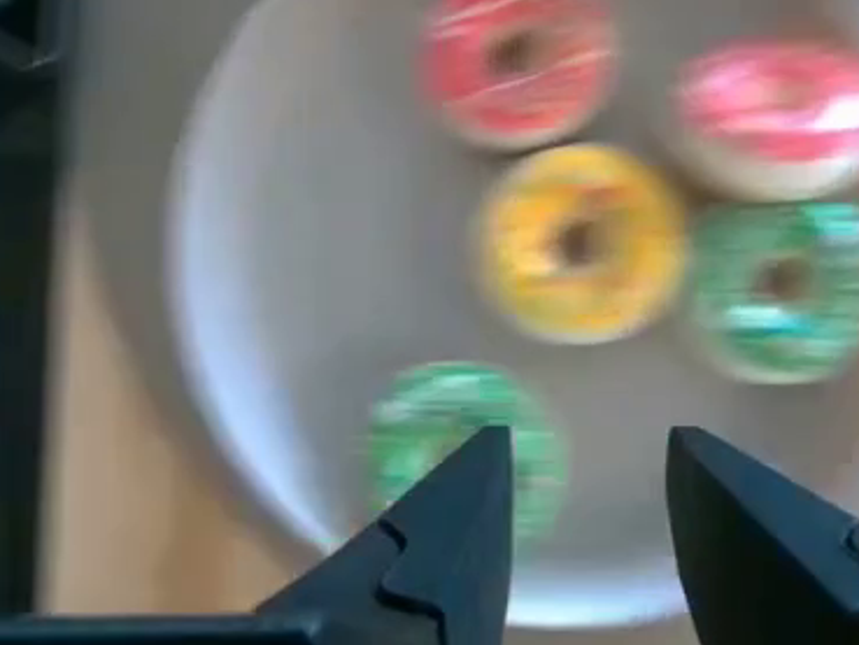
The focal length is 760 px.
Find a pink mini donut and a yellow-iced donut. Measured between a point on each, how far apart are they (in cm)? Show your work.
Pink mini donut: at (520, 33), depth ≈ 19.6 cm
Yellow-iced donut: at (580, 234), depth ≈ 19.3 cm
Gap in the image plane ≈ 5.5 cm
Depth gap = 19.6 − 19.3 = 0.3 cm
Total distance = √(gap in the image plane² + depth gap²) = √(5.5² + 0.3²) = 5.5 cm
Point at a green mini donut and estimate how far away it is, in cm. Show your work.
Location: (787, 296)
Edge pixels: (789, 206), (789, 383)
Size in the image = 383 − 206 = 177 px
Physical size ≈ 4.4 cm
Distance = focal length × physical size ÷ size in the image = 760 × 4.4 ÷ 177 = 18.9 cm
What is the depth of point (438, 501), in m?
0.079
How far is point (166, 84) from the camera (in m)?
0.216
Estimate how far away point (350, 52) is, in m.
0.207
